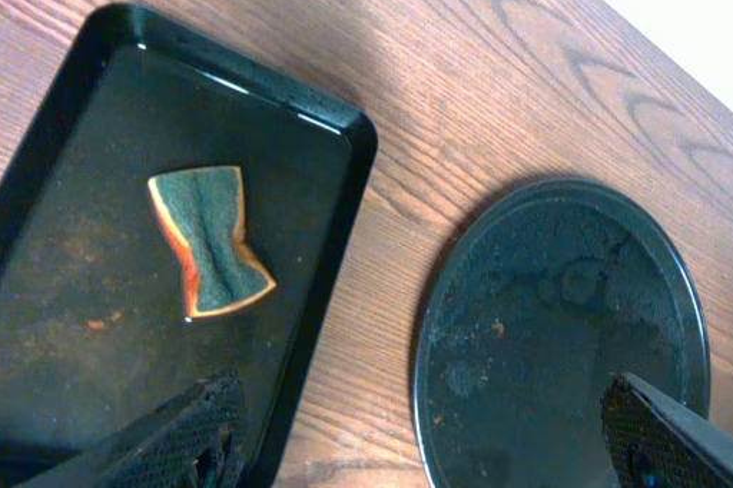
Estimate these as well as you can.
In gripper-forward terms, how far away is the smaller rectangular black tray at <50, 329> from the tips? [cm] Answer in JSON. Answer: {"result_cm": 14.4}
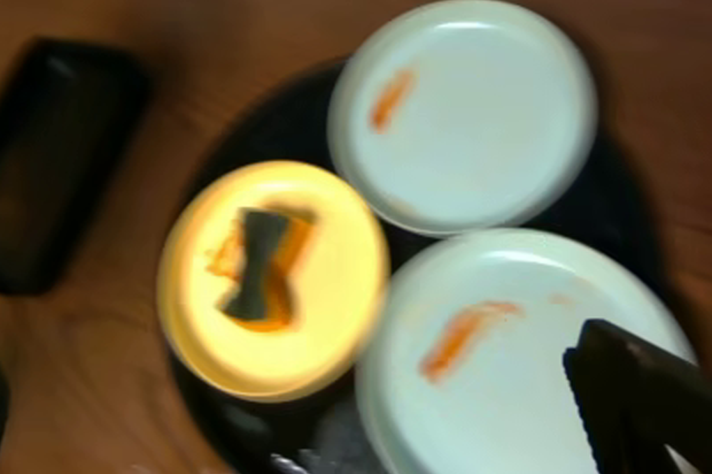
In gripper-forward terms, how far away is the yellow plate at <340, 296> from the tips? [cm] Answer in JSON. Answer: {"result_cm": 28.0}
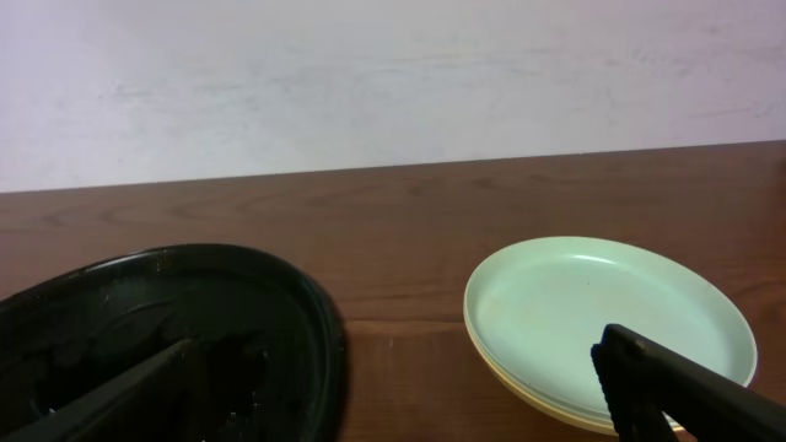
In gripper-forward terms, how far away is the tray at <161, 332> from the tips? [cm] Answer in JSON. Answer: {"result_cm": 19.7}
